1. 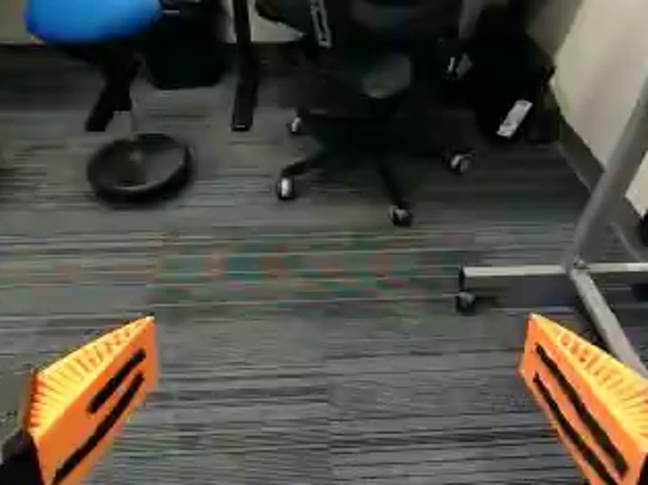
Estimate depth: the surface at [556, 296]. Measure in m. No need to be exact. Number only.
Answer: 1.3
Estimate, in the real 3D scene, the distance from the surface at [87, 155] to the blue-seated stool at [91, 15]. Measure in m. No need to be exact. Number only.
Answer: 0.7
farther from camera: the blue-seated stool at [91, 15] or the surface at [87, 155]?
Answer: surface at [87, 155]
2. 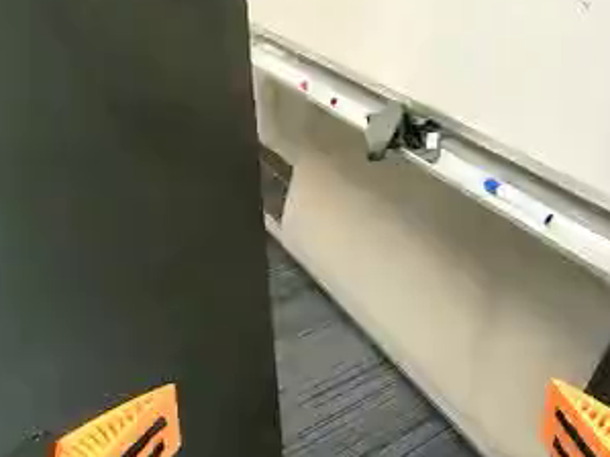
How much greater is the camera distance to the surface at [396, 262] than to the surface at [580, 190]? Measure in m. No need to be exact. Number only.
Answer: 0.6
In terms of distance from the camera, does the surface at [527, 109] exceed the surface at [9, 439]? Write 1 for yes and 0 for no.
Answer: 1
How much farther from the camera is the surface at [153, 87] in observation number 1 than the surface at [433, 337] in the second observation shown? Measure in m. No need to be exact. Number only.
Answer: 0.9
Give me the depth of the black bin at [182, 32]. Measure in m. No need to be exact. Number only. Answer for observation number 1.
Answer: 1.9
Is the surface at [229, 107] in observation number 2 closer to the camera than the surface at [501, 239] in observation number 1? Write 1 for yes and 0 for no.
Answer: 1
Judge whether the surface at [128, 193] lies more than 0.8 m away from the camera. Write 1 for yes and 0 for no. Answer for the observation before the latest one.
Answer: 1
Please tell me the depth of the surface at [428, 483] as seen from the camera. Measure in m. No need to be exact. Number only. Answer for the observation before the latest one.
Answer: 0.9
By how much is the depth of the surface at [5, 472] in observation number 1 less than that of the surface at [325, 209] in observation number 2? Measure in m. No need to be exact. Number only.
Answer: 1.4
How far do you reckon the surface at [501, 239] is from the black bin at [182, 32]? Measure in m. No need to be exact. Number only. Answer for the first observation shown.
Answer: 1.4
